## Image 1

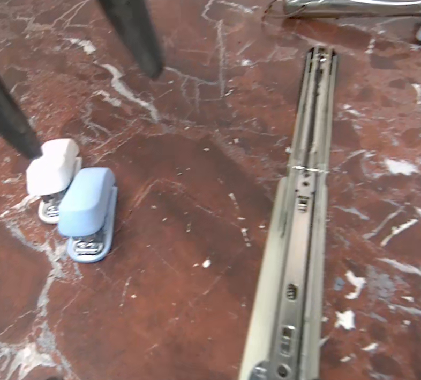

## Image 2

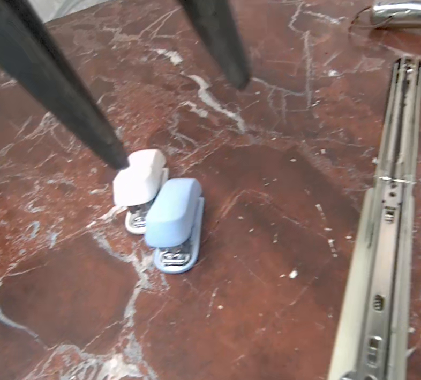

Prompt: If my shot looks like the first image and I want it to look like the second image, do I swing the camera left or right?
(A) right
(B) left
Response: B

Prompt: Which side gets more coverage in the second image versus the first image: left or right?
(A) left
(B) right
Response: A

